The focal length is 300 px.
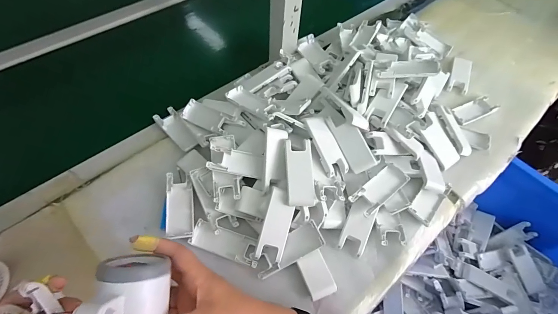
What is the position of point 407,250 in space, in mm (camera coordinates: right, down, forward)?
(190, 138, 442)

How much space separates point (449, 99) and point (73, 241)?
27.51 inches

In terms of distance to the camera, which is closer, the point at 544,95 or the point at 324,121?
the point at 324,121

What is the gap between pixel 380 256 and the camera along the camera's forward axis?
1.442 ft

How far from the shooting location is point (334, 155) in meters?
0.46

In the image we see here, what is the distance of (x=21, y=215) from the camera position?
0.44m

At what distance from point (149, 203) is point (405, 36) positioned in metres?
0.60

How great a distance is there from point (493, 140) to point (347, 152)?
30.5 cm

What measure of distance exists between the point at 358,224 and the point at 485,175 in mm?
265

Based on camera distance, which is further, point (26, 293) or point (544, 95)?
point (544, 95)

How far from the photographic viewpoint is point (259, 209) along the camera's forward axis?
1.409 feet

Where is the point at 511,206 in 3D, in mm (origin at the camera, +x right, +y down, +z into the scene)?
(513, 108, 658)

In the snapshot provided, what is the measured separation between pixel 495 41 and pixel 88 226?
34.83 inches

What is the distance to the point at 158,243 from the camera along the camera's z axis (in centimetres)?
28.7

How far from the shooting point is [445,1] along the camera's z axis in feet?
2.45

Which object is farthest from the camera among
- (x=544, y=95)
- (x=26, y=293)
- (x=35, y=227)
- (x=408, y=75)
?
(x=544, y=95)

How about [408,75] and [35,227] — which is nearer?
[35,227]

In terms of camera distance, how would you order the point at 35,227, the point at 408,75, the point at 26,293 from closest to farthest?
1. the point at 26,293
2. the point at 35,227
3. the point at 408,75

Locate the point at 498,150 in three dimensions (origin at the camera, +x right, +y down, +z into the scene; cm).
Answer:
(40.1, -1.1, 54.4)

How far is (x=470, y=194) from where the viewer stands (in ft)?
1.67

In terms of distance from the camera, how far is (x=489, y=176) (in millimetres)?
522

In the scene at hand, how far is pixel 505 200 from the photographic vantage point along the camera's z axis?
661 millimetres

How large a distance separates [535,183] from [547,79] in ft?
0.74
